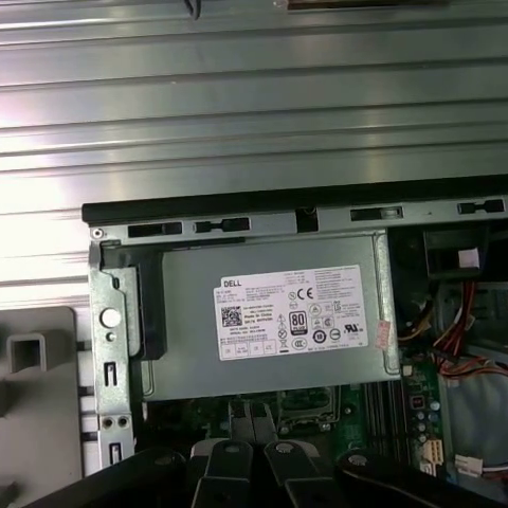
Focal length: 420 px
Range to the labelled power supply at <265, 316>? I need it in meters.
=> 0.22 m
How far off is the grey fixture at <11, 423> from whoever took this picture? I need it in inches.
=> 14 in
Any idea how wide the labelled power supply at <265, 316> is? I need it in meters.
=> 0.09 m
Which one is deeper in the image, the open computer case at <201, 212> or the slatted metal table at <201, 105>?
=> the slatted metal table
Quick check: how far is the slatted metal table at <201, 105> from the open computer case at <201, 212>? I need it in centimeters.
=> 21 cm
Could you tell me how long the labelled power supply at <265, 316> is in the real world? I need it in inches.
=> 5 in
